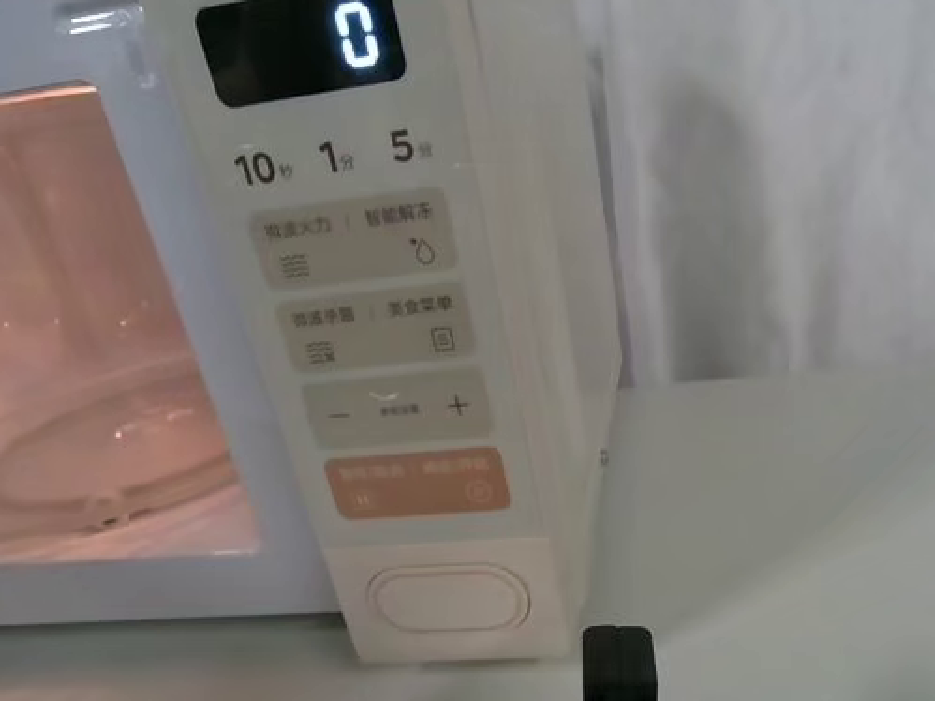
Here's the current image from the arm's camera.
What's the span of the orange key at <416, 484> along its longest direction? It measures roughly 5.7 cm.
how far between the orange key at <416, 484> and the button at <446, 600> 4.7 cm or so.
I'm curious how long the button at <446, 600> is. I'd say 5.6 cm.
